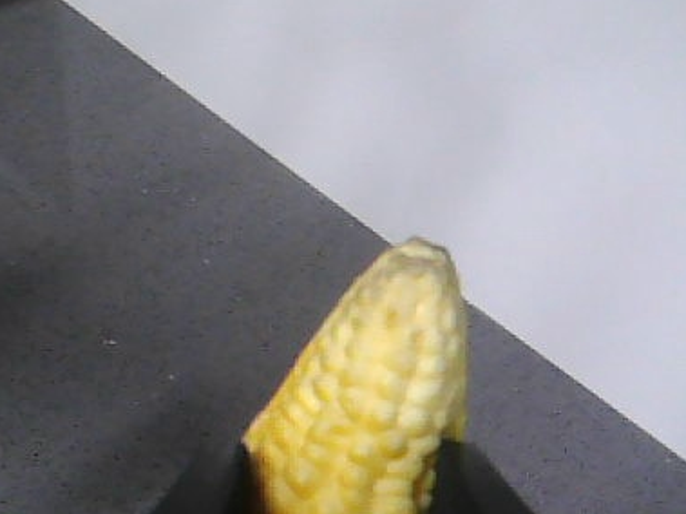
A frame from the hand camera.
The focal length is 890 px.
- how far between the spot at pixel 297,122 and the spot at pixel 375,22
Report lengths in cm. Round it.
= 14
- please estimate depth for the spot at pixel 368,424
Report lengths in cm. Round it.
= 11
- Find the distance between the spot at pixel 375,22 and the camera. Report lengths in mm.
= 735
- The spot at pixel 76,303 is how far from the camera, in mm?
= 690
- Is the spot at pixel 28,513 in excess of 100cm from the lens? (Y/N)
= N
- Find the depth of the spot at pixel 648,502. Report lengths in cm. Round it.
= 68
